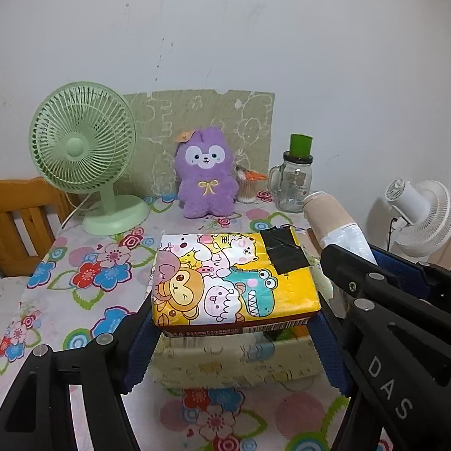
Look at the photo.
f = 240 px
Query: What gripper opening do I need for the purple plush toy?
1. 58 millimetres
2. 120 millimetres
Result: 2
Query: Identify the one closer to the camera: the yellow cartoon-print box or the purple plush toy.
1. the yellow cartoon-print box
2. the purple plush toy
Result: 1
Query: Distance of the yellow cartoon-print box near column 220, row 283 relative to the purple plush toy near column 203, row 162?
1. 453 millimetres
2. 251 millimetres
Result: 1
